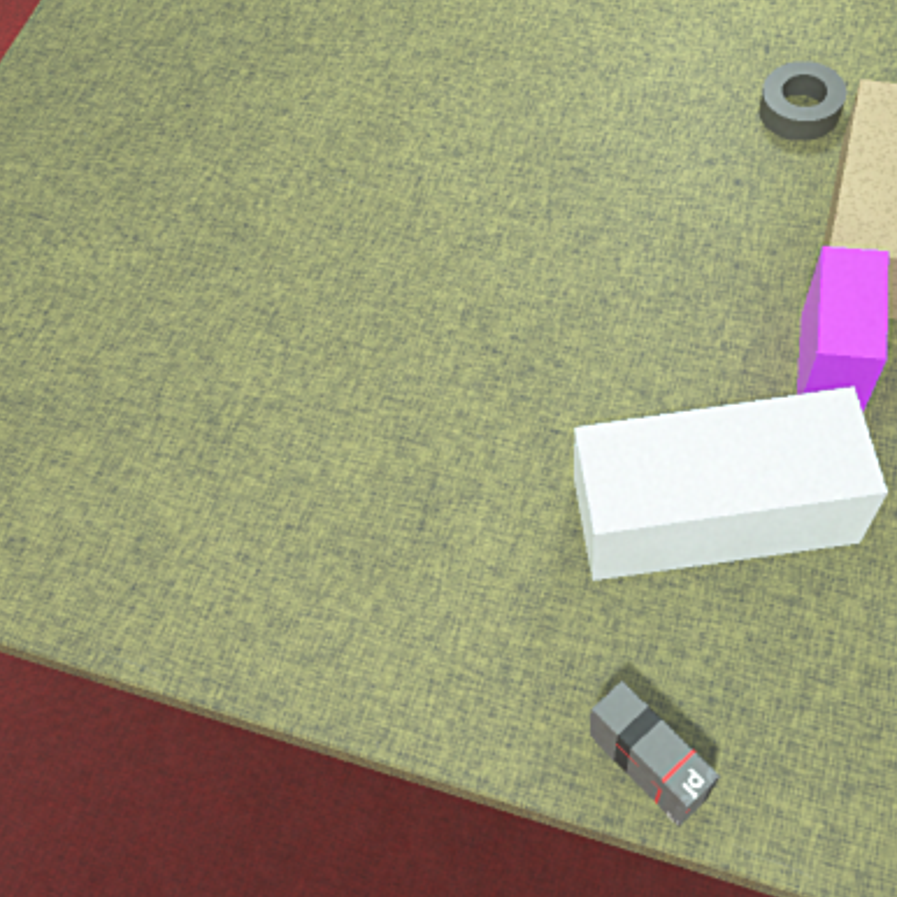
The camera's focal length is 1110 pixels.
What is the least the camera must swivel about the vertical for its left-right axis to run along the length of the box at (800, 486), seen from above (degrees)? roughly 6°
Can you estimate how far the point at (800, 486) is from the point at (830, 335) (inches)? roughly 4 inches
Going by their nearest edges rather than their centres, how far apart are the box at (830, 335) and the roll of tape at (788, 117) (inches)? roughly 6 inches
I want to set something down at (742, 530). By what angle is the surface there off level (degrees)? roughly 90°
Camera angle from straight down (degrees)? roughly 30°
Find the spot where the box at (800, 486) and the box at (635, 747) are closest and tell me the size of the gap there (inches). roughly 3 inches
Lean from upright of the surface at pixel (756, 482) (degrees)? roughly 90°
